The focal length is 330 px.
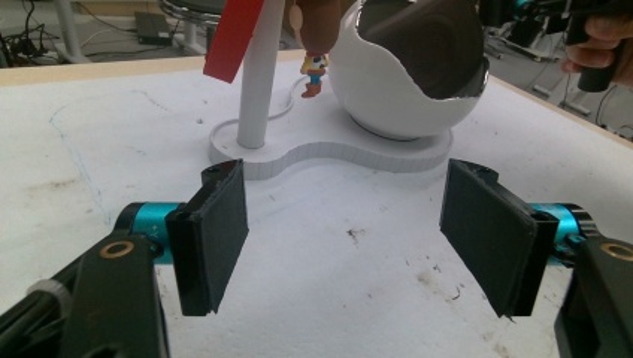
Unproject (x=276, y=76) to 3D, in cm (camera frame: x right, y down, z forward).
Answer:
(-4.6, -11.7, 37.0)

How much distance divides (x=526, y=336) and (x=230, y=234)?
18.4 cm

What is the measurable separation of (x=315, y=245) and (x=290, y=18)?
0.129 metres

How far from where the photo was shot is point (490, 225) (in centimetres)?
8.4

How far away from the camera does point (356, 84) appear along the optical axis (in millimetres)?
251

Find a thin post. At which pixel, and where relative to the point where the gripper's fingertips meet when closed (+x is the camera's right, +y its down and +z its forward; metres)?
[257,82], offset (-0.047, -0.069, 0.092)

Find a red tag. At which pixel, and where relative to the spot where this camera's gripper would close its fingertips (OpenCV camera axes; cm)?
(232, 38), offset (-5.2, -7.9, 4.9)

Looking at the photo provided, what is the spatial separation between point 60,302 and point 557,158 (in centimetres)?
46.1

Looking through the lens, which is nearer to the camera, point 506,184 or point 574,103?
point 506,184

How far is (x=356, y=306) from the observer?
0.172m

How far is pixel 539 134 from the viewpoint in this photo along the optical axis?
422 millimetres

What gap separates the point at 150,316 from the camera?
0.167 feet

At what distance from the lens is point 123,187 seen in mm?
197

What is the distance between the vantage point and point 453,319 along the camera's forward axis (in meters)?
0.179

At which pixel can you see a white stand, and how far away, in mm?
[336, 152], 269 mm

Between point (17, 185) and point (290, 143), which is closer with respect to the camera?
point (17, 185)

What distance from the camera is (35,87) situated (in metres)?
0.253

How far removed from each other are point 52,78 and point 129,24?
7.065ft

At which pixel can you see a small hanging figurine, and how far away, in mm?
(314, 70), 182 mm

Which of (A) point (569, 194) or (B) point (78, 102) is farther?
(A) point (569, 194)

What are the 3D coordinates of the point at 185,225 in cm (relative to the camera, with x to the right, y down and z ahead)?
(-2.9, 1.0, 7.2)
